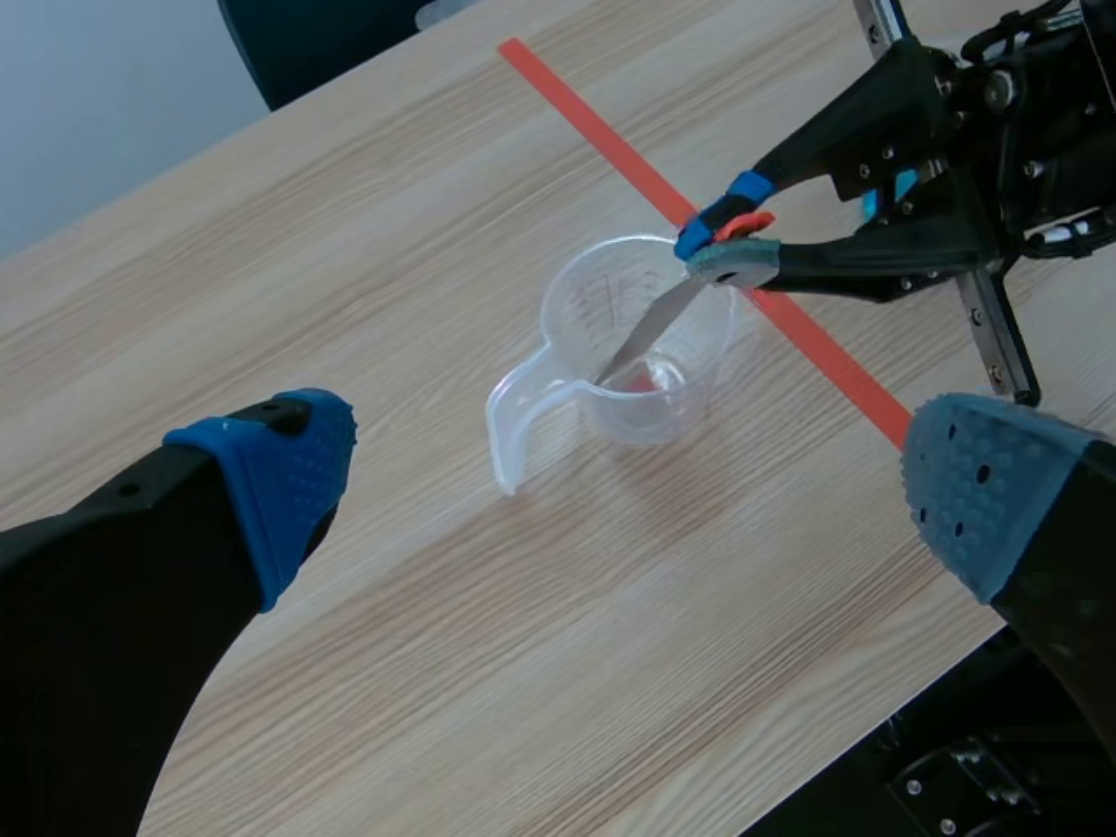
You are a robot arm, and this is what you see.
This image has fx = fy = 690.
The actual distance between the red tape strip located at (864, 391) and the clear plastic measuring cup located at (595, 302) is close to 0.16 metres.
